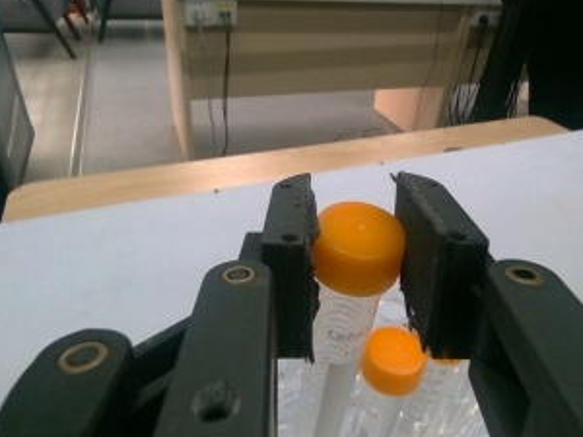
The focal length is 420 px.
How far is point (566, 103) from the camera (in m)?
1.356
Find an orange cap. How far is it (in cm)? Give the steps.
Position in the image: (395, 356)
Opposite edges: (383, 393), (404, 330)
Apparent size = √((404 − 383)² + (393 − 330)²) = 66 px
Physical size ≈ 2.2 cm
Distance from the camera = focal length × physical size ÷ apparent size = 420 × 2.2 ÷ 66 = 14.0 cm
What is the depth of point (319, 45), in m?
1.589
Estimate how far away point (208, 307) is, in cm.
6.4
